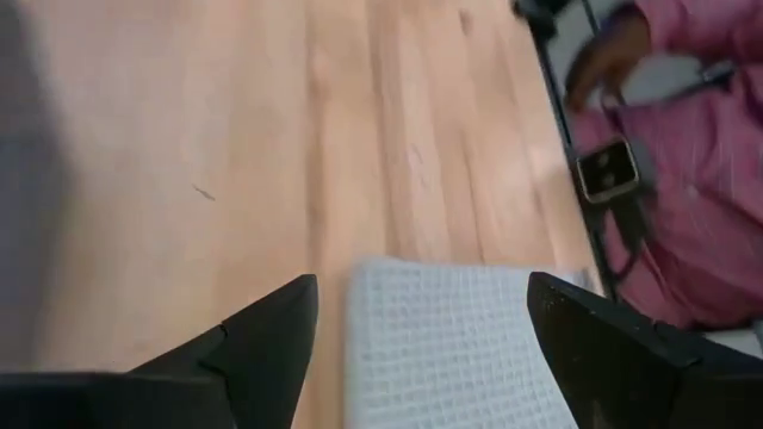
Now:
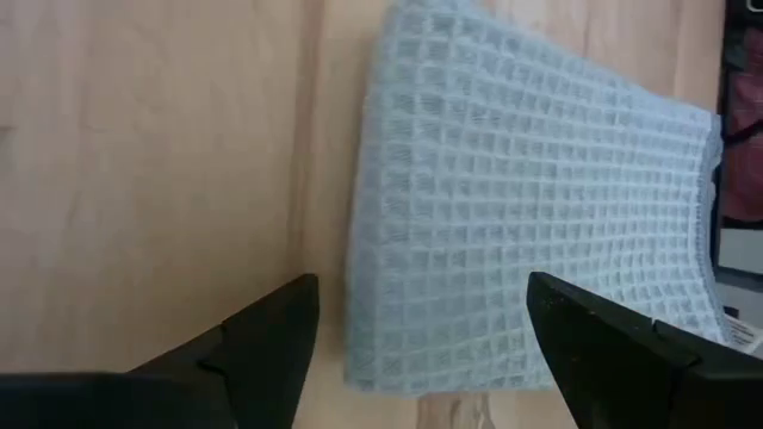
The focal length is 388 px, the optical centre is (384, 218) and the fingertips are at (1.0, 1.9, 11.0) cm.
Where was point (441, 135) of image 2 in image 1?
[384, 328]
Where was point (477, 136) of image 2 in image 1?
[407, 323]
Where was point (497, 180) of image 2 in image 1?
[425, 345]
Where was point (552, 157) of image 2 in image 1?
[460, 324]
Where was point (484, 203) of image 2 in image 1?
[420, 360]
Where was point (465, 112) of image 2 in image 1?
[397, 313]
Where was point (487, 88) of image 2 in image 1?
[406, 297]
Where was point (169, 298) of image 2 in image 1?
out of view
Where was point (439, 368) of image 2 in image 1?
out of view
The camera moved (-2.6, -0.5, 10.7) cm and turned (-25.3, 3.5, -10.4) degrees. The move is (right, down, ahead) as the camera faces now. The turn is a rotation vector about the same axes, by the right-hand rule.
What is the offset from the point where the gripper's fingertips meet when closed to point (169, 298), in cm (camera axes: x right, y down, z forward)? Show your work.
In image 1: out of view, so can't triangulate
Depth ≈ 9.2 cm
Right of the camera = (x - centre x) * depth / focal length = (169 - 384) * 9.2 / 388 = -5.1 cm
Down from the camera = (y - centre y) * depth / focal length = (298 - 218) * 9.2 / 388 = 1.9 cm
Offset = (right, down, depth) - fingertips = (-5.1, 1.9, 9.2) - (1.0, 1.9, 11.0) = (-6.1, 0.0, -1.8) cm
Is that point where the fingertips would close? no
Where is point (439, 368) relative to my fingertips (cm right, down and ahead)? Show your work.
In image 1: out of view, so can't triangulate
Depth ≈ 11.8 cm
Right of the camera = (x - centre x) * depth / focal length = (439 - 384) * 11.8 / 388 = 1.7 cm
Down from the camera = (y - centre y) * depth / focal length = (368 - 218) * 11.8 / 388 = 4.6 cm
Offset = (right, down, depth) - fingertips = (1.7, 4.6, 11.8) - (1.0, 1.9, 11.0) = (0.7, 2.7, 0.8) cm
Is that point where the fingertips would close? no
